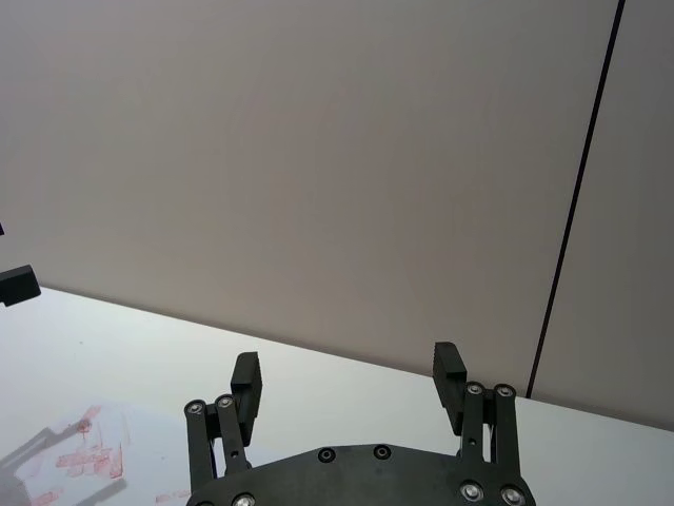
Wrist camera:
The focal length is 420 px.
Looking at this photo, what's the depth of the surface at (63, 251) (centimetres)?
58.1 centimetres
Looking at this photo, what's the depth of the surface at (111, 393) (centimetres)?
42.5 centimetres
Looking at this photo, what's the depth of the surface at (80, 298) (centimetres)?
57.9 centimetres
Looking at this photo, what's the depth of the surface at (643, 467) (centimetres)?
34.8 centimetres
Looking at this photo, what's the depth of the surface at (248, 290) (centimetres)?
49.8 centimetres
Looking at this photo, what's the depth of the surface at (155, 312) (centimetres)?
55.9 centimetres
